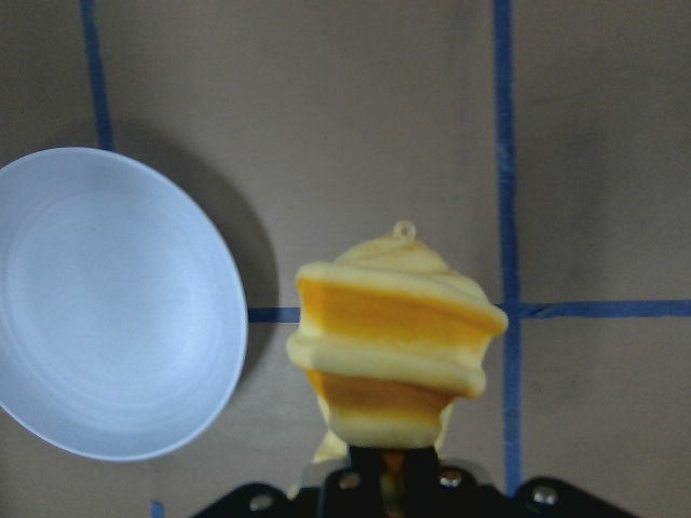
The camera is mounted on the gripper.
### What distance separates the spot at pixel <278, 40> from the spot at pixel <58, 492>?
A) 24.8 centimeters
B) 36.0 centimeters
B) 36.0 centimeters

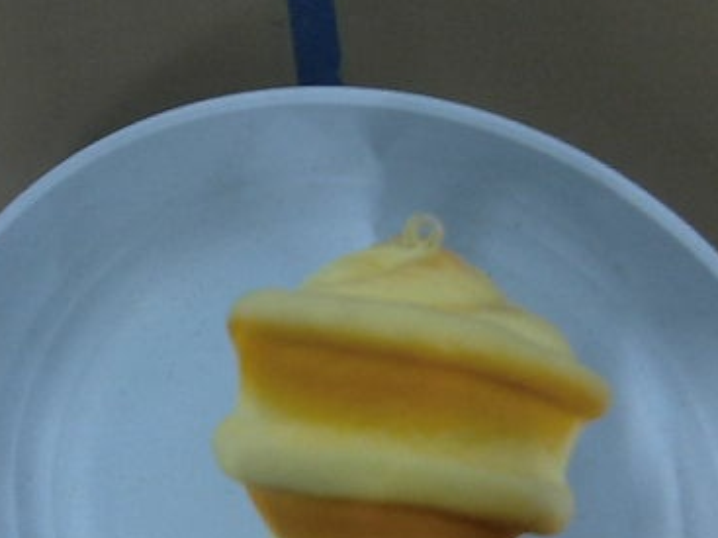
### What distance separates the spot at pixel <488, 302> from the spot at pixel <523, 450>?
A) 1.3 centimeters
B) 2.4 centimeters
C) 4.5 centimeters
B) 2.4 centimeters

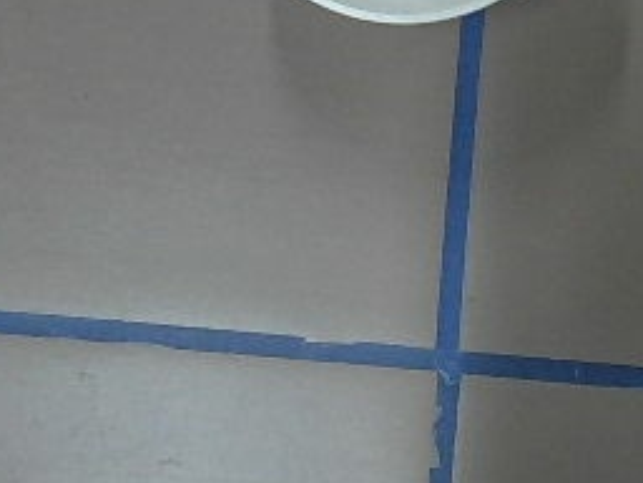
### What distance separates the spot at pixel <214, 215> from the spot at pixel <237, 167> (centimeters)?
2.3 centimeters

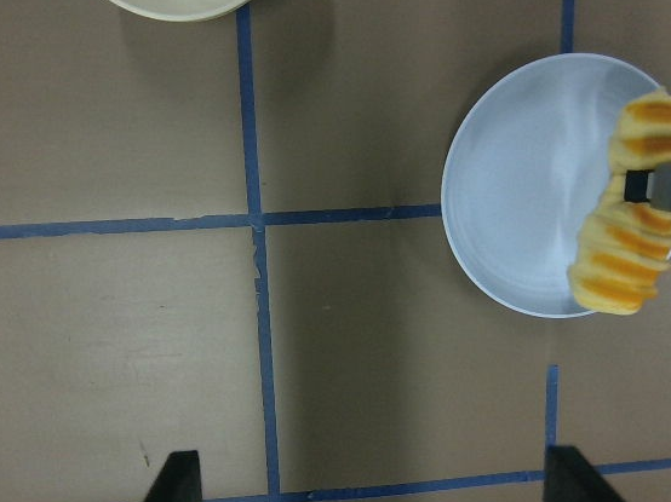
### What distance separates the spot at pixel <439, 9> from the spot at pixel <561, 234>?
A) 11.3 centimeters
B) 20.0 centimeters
B) 20.0 centimeters

